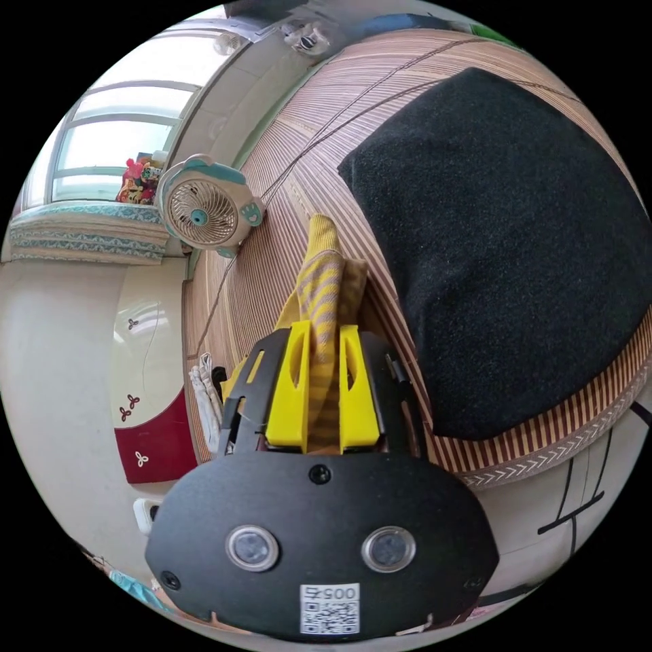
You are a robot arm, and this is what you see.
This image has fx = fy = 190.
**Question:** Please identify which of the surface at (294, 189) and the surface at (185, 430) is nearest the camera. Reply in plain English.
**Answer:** The surface at (294, 189), I think.

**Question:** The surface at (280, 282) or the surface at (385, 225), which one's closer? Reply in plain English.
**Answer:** That's the surface at (385, 225).

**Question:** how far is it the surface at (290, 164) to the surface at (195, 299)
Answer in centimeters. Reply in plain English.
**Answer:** Just about 150.8 centimeters.

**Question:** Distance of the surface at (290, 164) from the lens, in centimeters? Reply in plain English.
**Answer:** 51.0 centimeters.

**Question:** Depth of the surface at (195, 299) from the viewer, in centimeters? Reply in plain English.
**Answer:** Its depth is about 149.7 centimeters.

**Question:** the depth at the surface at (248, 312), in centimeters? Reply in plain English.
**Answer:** 63.1 centimeters, roughly.

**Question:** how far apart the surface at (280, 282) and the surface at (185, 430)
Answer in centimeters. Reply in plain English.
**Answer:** approx 151.5 centimeters

